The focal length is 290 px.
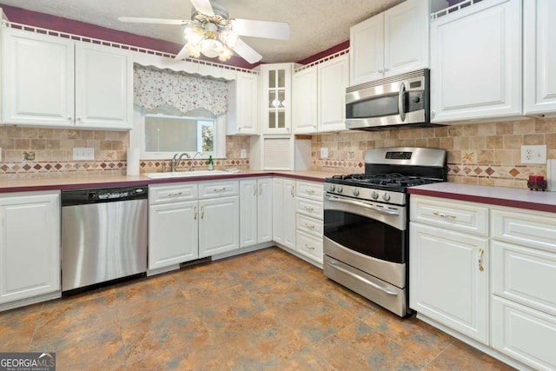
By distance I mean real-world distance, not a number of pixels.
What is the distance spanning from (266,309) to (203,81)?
8.72ft

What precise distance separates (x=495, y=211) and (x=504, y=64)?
93 centimetres

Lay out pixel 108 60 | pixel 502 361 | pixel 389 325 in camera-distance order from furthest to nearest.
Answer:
pixel 108 60 → pixel 389 325 → pixel 502 361

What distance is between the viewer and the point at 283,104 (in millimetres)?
3617

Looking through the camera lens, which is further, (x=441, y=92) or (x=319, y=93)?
(x=319, y=93)

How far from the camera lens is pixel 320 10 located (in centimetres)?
255

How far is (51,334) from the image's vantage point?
1827mm

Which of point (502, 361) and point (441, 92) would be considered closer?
point (502, 361)

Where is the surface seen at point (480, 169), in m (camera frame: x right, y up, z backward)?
(1.50, 0.12, -2.18)

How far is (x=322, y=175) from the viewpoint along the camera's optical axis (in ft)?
10.2

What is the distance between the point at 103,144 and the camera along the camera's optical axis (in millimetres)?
2920

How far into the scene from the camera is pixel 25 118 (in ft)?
7.59

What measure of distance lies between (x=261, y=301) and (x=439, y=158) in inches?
70.2

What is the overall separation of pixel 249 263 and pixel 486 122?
236 centimetres

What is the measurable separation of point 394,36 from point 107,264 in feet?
9.76

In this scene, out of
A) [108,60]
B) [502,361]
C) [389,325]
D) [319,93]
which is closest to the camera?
[502,361]

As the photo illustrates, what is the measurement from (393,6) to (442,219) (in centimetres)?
180

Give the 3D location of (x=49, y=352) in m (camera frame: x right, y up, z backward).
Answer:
(-1.30, -0.95, -1.67)

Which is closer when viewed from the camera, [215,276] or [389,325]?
[389,325]

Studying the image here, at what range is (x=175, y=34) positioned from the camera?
3.04 metres

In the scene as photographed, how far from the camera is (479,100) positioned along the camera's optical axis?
1909mm

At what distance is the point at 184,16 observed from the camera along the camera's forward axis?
265 cm

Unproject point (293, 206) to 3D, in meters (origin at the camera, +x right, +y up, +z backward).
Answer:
(0.16, -0.22, -3.14)
